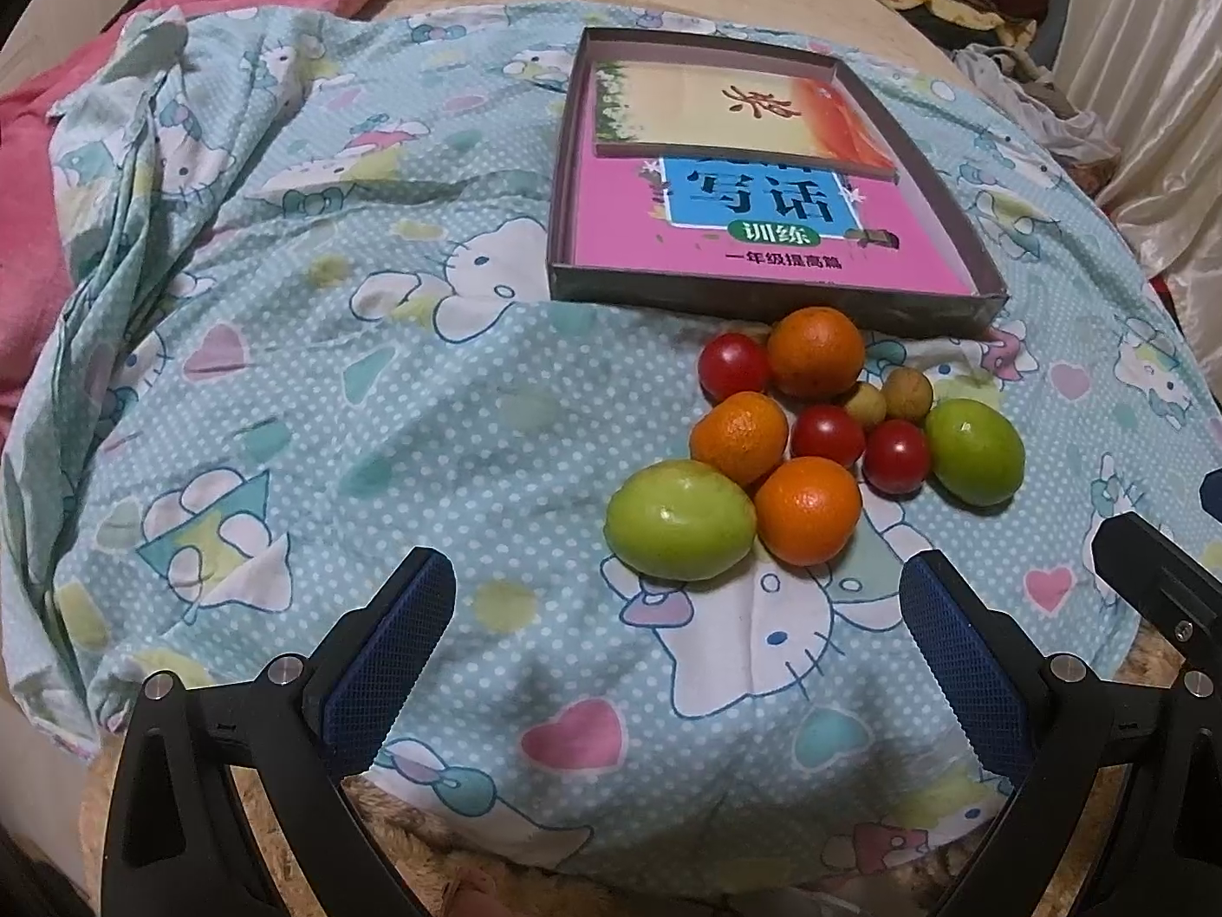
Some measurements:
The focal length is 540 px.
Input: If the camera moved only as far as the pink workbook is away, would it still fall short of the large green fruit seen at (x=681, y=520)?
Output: no
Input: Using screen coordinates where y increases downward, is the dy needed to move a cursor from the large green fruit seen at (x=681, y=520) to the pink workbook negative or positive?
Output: negative
